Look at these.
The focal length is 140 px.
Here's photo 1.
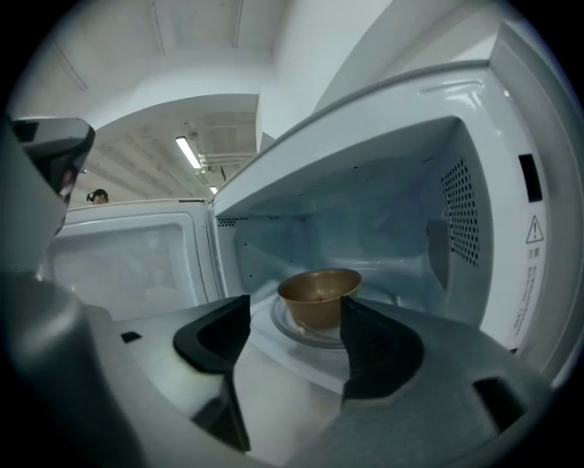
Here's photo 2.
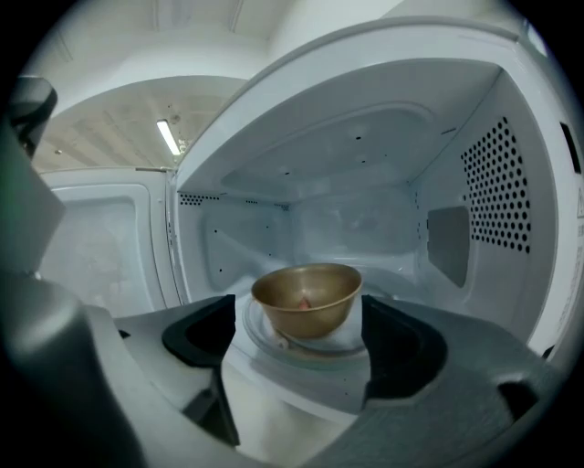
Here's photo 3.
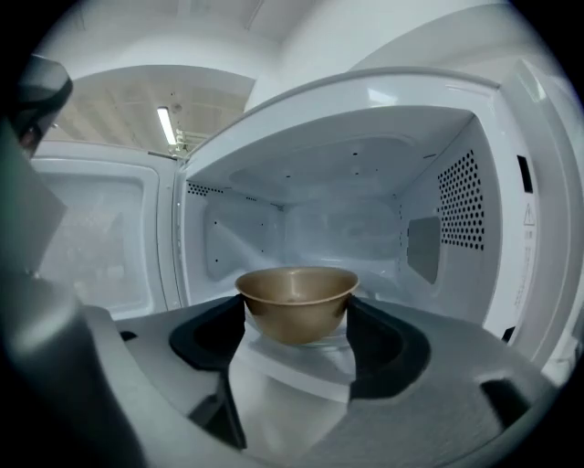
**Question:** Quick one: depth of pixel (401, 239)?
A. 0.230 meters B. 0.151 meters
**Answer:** A.

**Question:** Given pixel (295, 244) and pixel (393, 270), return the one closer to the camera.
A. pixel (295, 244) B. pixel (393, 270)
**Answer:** B.

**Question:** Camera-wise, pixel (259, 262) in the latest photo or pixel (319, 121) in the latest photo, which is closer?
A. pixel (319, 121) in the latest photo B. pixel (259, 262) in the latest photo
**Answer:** A.

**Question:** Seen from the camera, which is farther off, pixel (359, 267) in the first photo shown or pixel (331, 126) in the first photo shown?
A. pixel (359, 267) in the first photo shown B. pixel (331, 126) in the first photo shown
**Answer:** A.

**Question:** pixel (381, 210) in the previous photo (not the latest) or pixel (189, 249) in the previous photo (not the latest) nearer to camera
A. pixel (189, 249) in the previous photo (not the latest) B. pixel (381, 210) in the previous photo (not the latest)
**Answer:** A.

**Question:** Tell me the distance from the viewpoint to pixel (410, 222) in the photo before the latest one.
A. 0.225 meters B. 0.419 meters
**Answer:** A.

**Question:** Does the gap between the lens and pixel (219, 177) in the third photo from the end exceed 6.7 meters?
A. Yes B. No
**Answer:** B.

